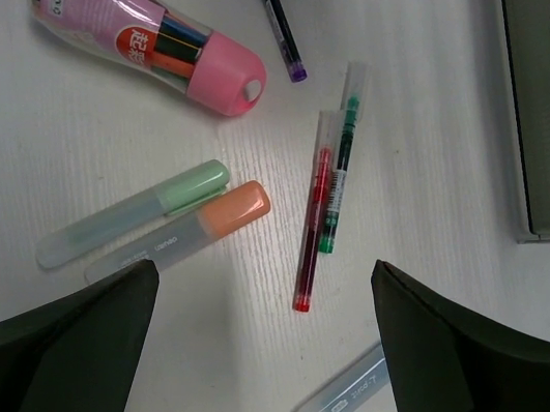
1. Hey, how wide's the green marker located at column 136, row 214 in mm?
19 mm
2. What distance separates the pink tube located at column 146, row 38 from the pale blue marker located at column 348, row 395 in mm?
254 mm
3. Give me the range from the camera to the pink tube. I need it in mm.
224 mm
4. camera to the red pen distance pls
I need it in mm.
276 mm
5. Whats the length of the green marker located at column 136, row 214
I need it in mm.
124 mm
